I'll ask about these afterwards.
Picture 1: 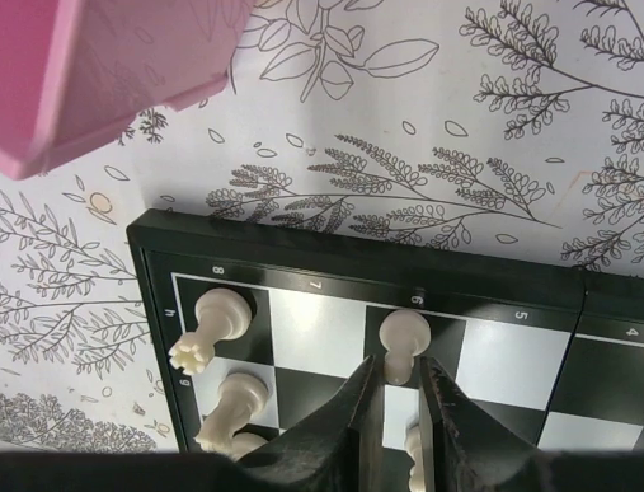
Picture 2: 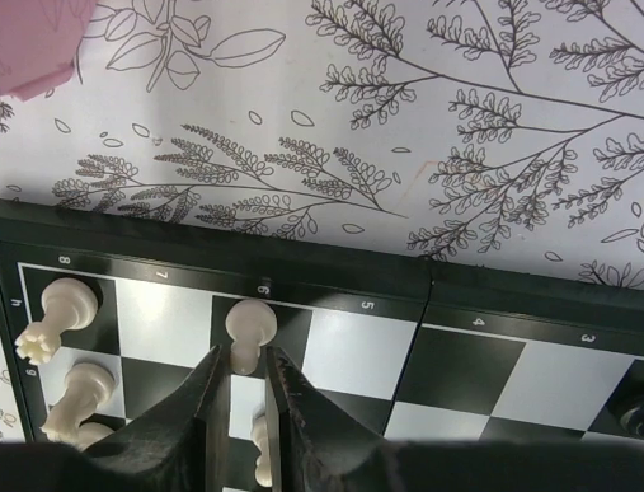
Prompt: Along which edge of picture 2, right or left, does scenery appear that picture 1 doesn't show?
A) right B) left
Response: A

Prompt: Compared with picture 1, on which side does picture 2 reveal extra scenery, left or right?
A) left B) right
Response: B

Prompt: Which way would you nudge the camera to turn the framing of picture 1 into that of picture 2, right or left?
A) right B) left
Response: A

